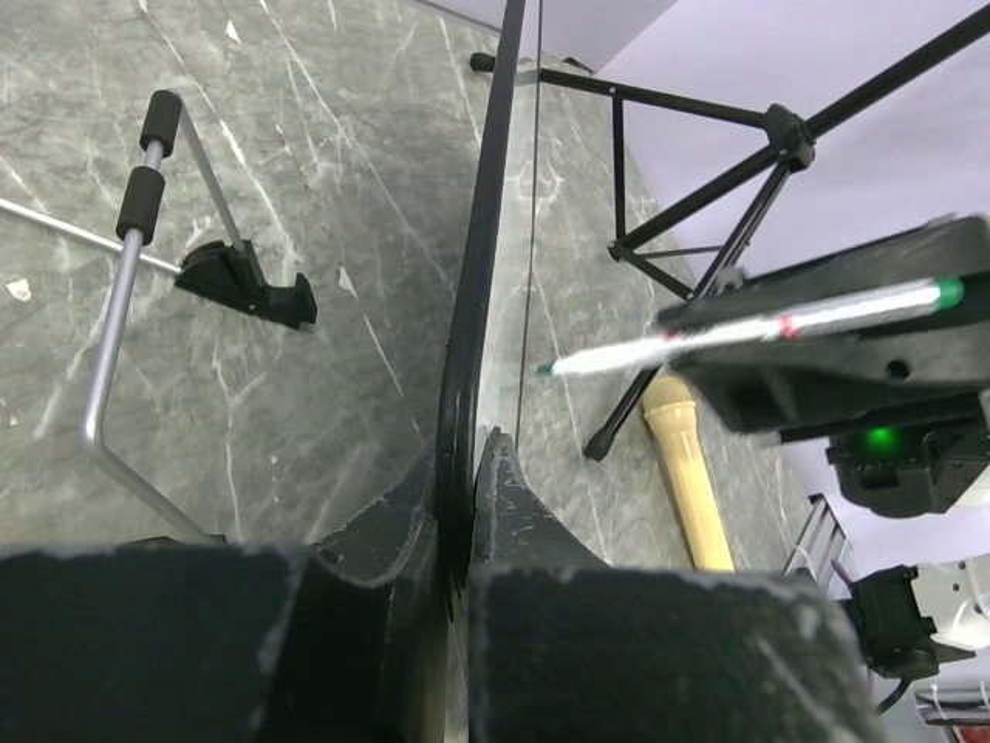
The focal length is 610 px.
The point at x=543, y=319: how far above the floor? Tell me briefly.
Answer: The point at x=543, y=319 is 0.0cm above the floor.
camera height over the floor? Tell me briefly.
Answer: The lens's height over the floor is 29.5cm.
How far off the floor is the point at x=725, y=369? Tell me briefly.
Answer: Relative to the floor, the height of the point at x=725, y=369 is 22.2cm.
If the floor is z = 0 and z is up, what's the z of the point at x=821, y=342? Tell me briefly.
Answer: Relative to the floor, the height of the point at x=821, y=342 is 24.7cm.
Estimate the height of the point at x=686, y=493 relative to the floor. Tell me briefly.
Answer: The point at x=686, y=493 is 2.1cm above the floor.
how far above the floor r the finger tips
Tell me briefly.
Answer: The fingertips are 19.0cm off the floor.
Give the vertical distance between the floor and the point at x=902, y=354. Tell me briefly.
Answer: Relative to the floor, the height of the point at x=902, y=354 is 26.3cm.
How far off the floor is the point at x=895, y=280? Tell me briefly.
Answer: Measured up from the floor, the point at x=895, y=280 is at 27.1cm.
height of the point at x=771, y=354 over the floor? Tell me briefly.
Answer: Measured up from the floor, the point at x=771, y=354 is at 23.5cm.
